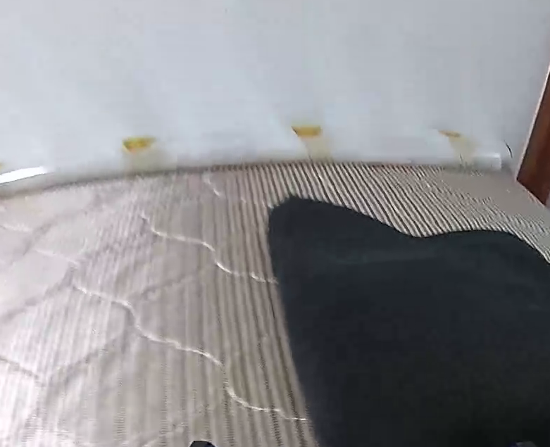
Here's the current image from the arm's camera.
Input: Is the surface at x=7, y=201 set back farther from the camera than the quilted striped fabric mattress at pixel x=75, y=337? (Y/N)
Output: Y
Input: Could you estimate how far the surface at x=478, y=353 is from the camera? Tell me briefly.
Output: Approximately 26.4 cm.
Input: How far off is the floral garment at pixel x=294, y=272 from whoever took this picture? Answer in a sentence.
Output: I don't see the floral garment anywhere in the frame.
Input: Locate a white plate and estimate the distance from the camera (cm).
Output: This image doesn't seem to have a white plate in it.
